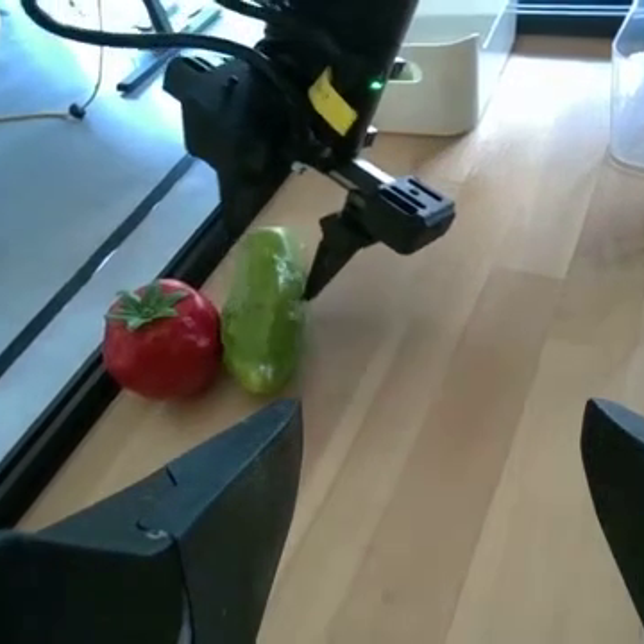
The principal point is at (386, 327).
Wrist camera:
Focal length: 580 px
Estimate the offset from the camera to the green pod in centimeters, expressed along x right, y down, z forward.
-7.0, -0.9, 33.1
